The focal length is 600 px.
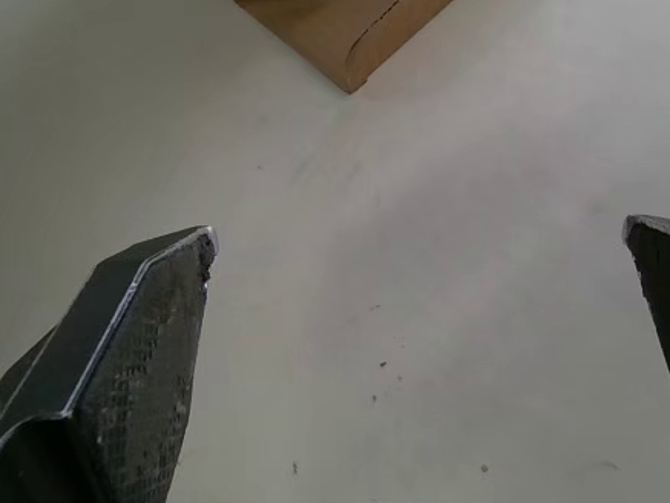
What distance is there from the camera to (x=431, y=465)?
0.141 meters

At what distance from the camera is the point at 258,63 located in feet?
0.726

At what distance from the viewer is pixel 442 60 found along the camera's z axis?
0.635ft

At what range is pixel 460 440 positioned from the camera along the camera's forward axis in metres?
0.140

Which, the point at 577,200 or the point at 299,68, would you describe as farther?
the point at 299,68

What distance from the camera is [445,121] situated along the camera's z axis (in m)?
0.183

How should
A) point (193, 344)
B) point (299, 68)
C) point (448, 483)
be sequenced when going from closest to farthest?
1. point (193, 344)
2. point (448, 483)
3. point (299, 68)

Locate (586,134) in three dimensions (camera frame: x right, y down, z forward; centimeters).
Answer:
(7.1, -3.3, 16.1)

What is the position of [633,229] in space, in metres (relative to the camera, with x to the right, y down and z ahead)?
(0.053, -0.004, 0.102)

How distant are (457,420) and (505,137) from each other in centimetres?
8.2

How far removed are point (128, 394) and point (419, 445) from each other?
0.301 ft

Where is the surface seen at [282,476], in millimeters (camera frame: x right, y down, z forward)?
(-13, 56, 154)

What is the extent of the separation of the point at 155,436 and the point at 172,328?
0.014 m

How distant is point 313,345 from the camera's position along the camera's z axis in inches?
6.62

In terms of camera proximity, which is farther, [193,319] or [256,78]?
[256,78]

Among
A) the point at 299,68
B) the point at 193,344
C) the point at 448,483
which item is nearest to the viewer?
the point at 193,344

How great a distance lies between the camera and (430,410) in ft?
0.481

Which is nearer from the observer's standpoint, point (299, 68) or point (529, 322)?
point (529, 322)

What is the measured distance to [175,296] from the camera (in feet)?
0.279

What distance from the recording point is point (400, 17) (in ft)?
0.629

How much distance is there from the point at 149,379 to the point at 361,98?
0.146 m
